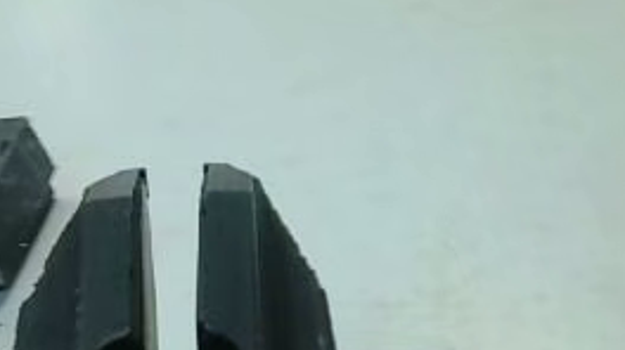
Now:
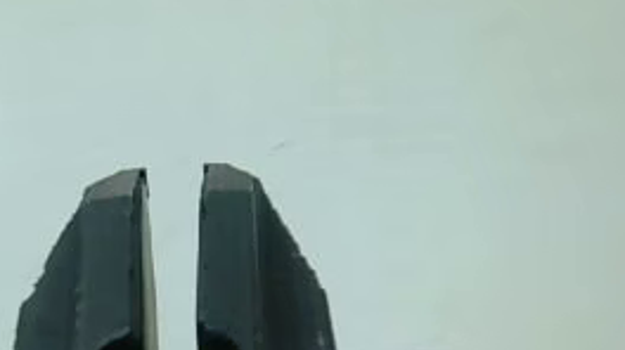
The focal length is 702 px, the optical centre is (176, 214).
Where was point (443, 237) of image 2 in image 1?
[588, 82]
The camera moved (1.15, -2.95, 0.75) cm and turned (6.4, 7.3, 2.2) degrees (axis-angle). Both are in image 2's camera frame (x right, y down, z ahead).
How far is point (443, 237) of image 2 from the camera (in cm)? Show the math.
Match in image 1: (588, 82)
Lens distortion: small
Corrected for the turn = (588, 82) rotated by (-6.4, -7.3, -2.2) degrees = (467, 155)
Shift in y = 155 - 237 = -82 px
Pixels from centre = 155 - 214 = -59 px
Depth = (focal length * move down - pixels from centre * move ahead) / shift = (702 * (-2.95) - (-59) * 0.75) / (-82) = (-2070.9 - (-44.25)) / (-82) = -2026.65 / (-82) = 24.7 cm
